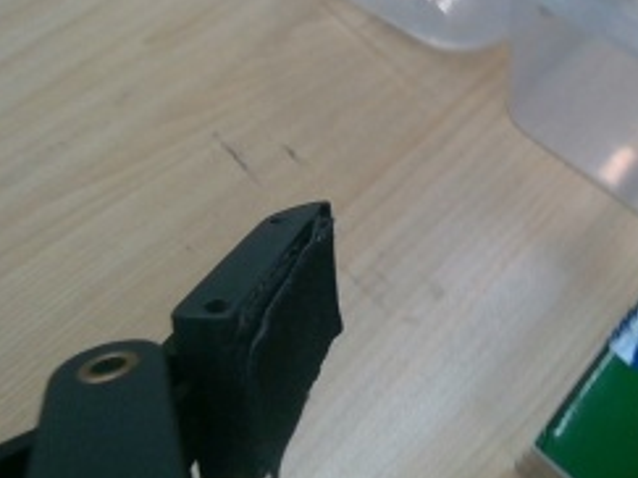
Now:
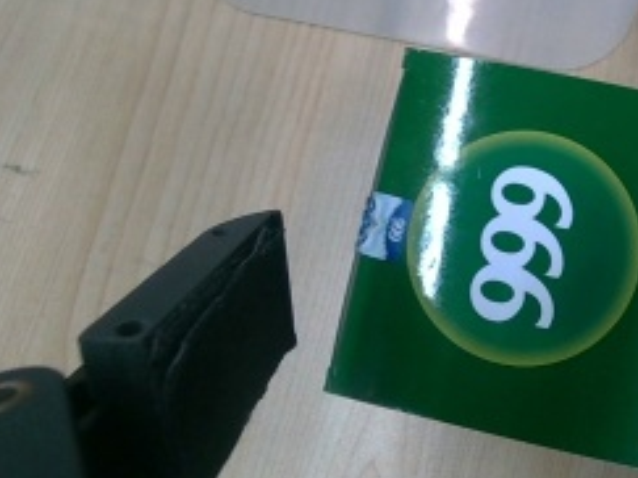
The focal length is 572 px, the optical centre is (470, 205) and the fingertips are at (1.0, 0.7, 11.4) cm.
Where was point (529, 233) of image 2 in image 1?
out of view
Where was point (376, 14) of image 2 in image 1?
[626, 179]
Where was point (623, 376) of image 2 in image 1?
out of view
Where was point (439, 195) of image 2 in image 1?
out of view
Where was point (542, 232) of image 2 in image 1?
out of view
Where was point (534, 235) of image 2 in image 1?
out of view
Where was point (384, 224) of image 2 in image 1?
out of view
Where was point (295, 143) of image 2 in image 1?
[514, 242]
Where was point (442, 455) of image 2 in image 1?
out of view
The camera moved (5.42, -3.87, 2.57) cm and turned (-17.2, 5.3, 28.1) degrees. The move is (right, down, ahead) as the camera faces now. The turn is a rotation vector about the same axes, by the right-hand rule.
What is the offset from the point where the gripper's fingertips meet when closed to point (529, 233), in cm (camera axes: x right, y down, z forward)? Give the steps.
Match in image 1: out of view, so can't triangulate
Depth ≈ 13.7 cm
Right of the camera = (x - centre x) * depth / focal length = (529 - 470) * 13.7 / 572 = 1.4 cm
Down from the camera = (y - centre y) * depth / focal length = (233 - 205) * 13.7 / 572 = 0.7 cm
Offset = (right, down, depth) - fingertips = (1.4, 0.7, 13.7) - (1.0, 0.7, 11.4) = (0.4, 0.0, 2.3) cm
Would closing now pinch that exact spot? no
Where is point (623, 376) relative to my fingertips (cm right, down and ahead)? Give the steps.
Match in image 1: out of view, so can't triangulate
Depth ≈ 13.0 cm
Right of the camera = (x - centre x) * depth / focal length = (623 - 470) * 13.0 / 572 = 3.5 cm
Down from the camera = (y - centre y) * depth / focal length = (376 - 205) * 13.0 / 572 = 3.9 cm
Offset = (right, down, depth) - fingertips = (3.5, 3.9, 13.0) - (1.0, 0.7, 11.4) = (2.5, 3.2, 1.6) cm
Would closing now pinch that exact spot? no
